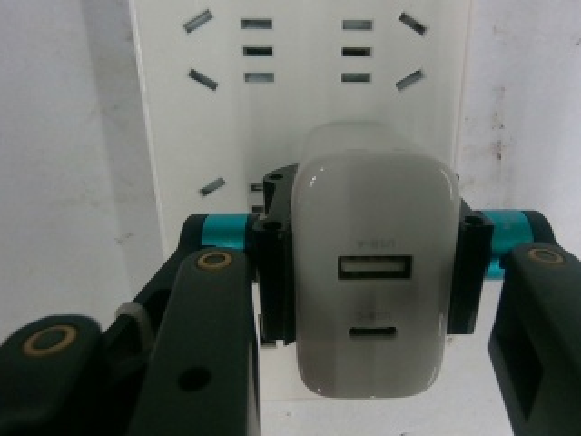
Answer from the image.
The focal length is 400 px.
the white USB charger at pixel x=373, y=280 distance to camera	81 mm
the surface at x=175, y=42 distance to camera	101 mm
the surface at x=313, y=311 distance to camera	85 mm
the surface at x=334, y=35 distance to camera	99 mm
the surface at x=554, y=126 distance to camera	132 mm
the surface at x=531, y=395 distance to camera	65 mm
